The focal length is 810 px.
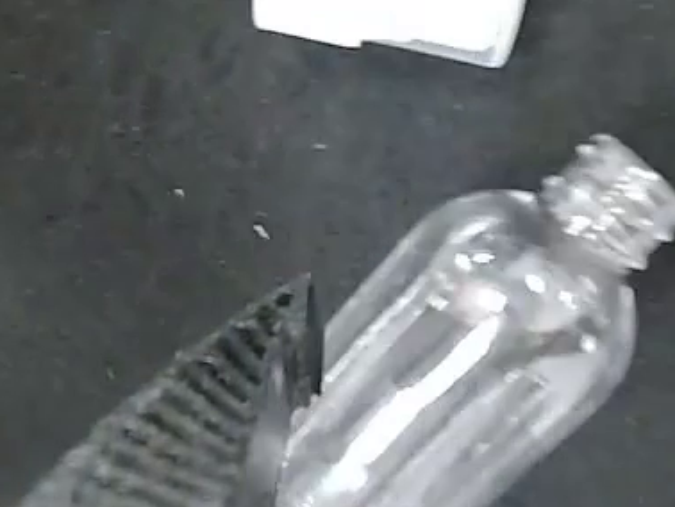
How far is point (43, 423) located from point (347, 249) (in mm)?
86

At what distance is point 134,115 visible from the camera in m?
0.163

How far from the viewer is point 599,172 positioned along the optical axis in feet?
0.459

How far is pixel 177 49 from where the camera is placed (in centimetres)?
15.7

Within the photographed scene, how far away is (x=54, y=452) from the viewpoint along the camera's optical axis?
196 millimetres

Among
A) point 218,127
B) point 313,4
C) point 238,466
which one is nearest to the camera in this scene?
point 238,466

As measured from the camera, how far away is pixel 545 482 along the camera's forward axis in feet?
0.566

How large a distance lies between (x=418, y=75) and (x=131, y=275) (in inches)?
2.96

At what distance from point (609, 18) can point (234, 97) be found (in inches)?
2.80

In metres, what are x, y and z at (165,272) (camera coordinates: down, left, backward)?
(0.004, 0.036, -0.174)

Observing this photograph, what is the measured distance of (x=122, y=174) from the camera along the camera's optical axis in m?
0.168

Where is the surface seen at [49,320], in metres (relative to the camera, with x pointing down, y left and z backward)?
(0.014, 0.063, -0.184)

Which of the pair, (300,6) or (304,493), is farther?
(304,493)

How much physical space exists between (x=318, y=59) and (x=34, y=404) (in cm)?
10.5

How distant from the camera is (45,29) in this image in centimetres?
16.1

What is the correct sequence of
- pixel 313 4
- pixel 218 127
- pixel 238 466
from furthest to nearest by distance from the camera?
pixel 218 127
pixel 313 4
pixel 238 466

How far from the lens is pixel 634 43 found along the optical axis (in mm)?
137

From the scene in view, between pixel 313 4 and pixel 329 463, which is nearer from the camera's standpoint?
pixel 313 4

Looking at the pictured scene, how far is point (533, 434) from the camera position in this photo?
0.162 meters

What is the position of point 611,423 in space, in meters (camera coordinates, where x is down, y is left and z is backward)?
(0.034, -0.056, -0.164)

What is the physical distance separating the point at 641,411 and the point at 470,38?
8.3 centimetres

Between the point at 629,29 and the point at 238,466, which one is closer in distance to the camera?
the point at 238,466

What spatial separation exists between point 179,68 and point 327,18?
0.130 feet
